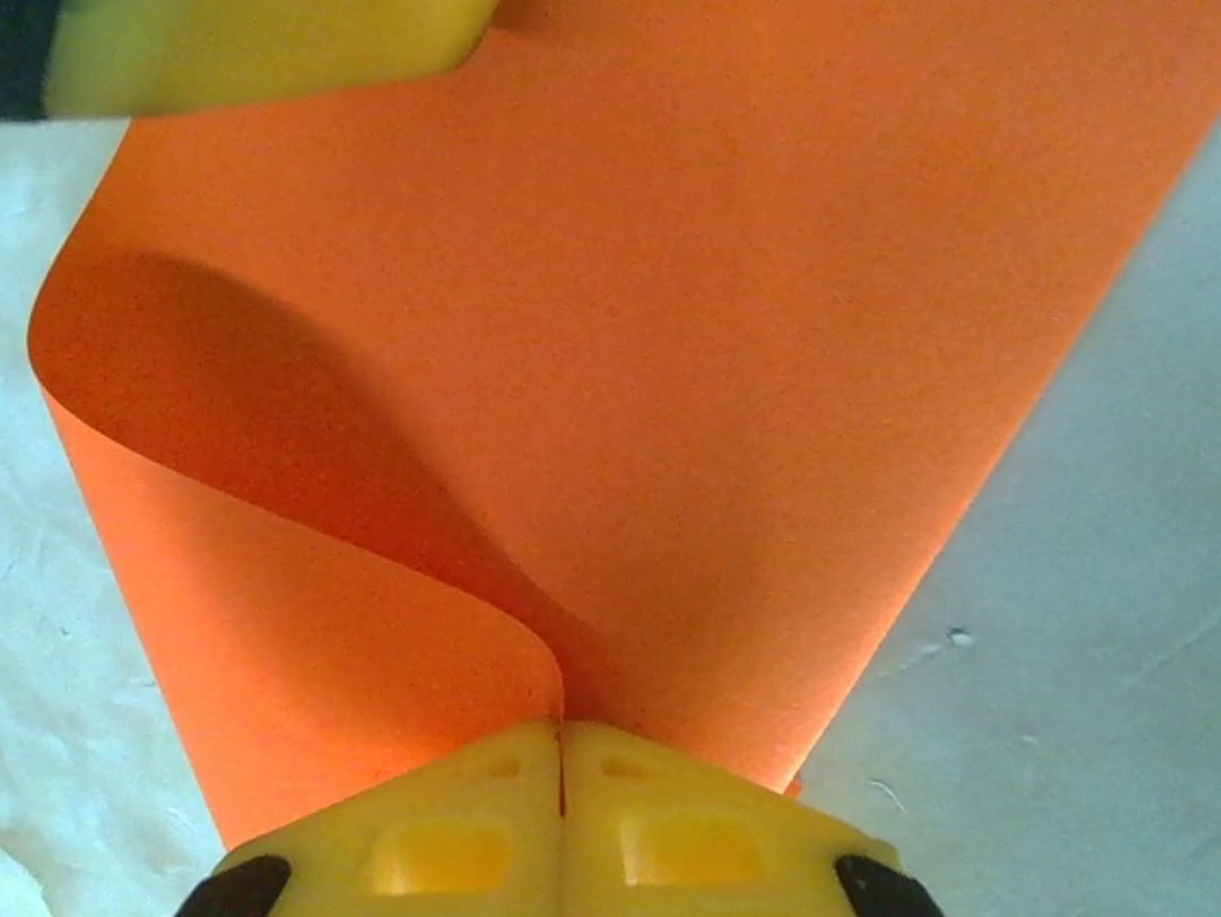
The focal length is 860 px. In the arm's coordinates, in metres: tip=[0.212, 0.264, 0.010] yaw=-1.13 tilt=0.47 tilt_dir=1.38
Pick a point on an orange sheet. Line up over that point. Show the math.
Orange sheet: pixel (587, 368)
Going straight down, the gripper lands at: (563, 758)
Offset right in the picture ≈ 0.004 m
Offset up in the picture ≈ 0.043 m
Picture right, in the arm's axes = (cos(yaw), sin(yaw)) = (cos(-1.13), sin(-1.13)) = (0.427, -0.904)
Picture up, in the arm's axes = (-sin(yaw), cos(yaw)) = (0.904, 0.427)
Move = offset right * picture right + offset up * picture up = 0.004 * (0.427, -0.904) + 0.043 * (0.904, 0.427) = (0.041, 0.015) m
New position = tip + move = (0.212, 0.264) + (0.041, 0.015) = (0.253, 0.279) m
Distance to move = sqrt(0.041^2 + 0.015^2) = 0.044 m
Lined up before the move (within 0.02 m)? 0.044 >= 0.02, so no
